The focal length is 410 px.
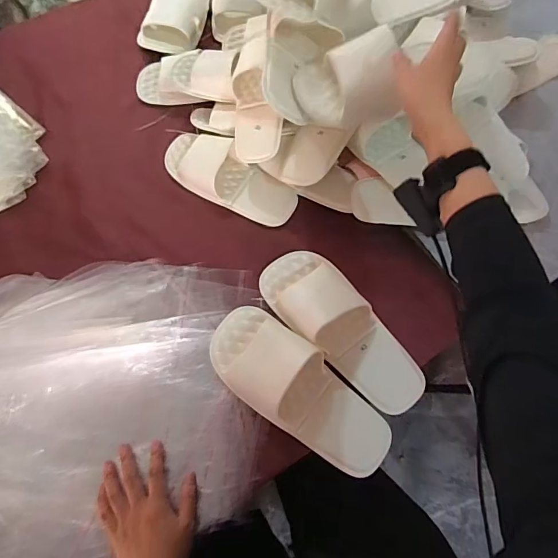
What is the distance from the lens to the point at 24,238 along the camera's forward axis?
2.143 ft

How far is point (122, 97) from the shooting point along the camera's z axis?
29.58 inches

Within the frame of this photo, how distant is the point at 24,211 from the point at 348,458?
61.5cm

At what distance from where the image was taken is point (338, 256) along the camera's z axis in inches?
25.17

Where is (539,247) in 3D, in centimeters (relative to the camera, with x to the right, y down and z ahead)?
(40.0, -4.9, 63.4)

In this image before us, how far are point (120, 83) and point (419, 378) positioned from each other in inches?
28.43

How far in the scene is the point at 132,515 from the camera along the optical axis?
47.7cm

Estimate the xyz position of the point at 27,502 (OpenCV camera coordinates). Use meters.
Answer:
(-0.295, 0.262, 0.485)

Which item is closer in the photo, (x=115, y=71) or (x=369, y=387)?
(x=369, y=387)

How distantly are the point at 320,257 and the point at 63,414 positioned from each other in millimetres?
402

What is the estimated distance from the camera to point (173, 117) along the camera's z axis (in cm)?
72.1

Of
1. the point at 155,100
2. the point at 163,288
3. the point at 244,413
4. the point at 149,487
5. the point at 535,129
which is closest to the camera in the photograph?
the point at 149,487

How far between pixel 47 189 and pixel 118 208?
5.03 inches

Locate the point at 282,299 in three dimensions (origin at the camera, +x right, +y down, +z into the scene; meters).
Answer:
(0.004, 0.030, 0.583)

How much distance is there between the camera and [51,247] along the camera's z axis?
2.140ft

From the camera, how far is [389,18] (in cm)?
66.9

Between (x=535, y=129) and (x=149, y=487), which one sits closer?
(x=149, y=487)

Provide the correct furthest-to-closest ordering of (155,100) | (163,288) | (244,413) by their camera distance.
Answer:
(155,100) > (163,288) > (244,413)

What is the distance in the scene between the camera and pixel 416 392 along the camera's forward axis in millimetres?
543

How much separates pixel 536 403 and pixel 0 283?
65.2 cm

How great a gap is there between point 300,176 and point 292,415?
0.34 m

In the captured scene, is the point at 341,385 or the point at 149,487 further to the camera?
the point at 341,385

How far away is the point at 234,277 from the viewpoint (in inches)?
24.49
